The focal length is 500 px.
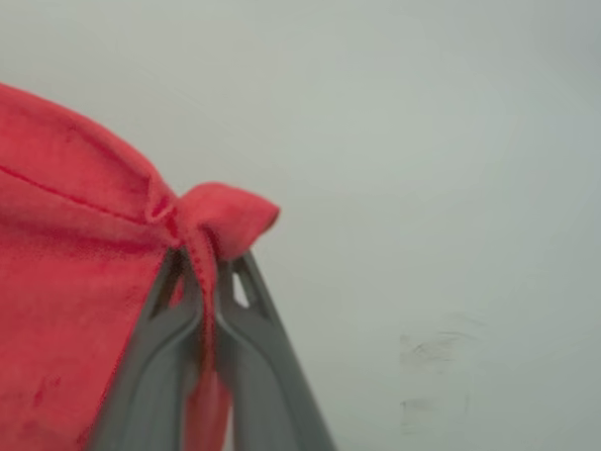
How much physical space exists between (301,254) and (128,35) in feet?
0.968

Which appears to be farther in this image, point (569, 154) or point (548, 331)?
point (548, 331)

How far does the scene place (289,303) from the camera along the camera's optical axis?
0.596 m

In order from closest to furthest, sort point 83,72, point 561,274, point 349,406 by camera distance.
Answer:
point 83,72 → point 561,274 → point 349,406

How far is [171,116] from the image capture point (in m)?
0.495

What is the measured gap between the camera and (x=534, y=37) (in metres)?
0.480

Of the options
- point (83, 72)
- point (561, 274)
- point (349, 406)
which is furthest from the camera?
point (349, 406)

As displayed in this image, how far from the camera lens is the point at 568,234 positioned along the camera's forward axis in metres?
0.562

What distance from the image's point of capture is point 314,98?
1.622ft

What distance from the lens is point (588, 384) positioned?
653mm

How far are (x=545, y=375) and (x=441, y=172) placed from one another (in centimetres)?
29.6

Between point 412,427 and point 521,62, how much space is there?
18.01 inches

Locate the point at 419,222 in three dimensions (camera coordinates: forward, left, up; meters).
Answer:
(0.554, -0.122, 0.003)

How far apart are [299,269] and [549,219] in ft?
0.847

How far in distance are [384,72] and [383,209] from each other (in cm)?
14.1

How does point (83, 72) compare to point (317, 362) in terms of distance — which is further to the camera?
point (317, 362)

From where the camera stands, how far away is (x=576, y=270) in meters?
0.581

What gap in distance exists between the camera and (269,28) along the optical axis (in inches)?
18.35

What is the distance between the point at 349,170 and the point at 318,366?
25.9 cm

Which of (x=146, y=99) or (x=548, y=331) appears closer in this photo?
(x=146, y=99)

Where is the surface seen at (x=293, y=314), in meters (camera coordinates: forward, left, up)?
(0.602, 0.010, -0.106)

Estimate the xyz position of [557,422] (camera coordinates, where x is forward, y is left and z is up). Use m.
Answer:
(0.680, -0.314, -0.244)

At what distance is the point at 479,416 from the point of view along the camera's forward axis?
67.4 cm
